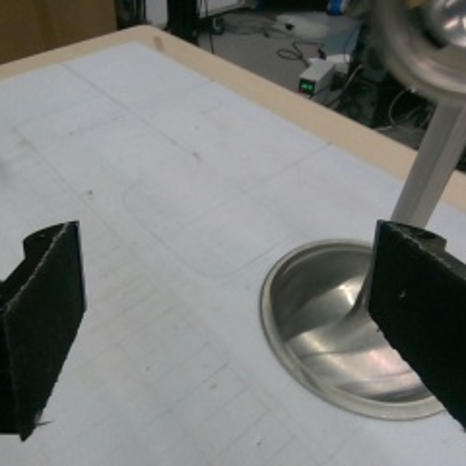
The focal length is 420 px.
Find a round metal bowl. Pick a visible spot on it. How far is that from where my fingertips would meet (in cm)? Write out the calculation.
Where the fingertips would meet: at (215, 257), depth ≈ 11.2 cm
Round metal bowl: at (334, 354), depth ≈ 27.3 cm
Forward = object depth − fingertip depth = 27.3 − 11.2 = 16.1 cm
Right of the fingertips ≈ 9.0 cm
Down from the fingertips ≈ 7.3 cm
Total distance = √(forward² + right² + down²) = √(16.1² + 9.0² + 7.3²) = 19.8 cm
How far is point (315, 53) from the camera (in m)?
2.124
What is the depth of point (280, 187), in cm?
40.5
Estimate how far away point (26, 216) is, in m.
0.385
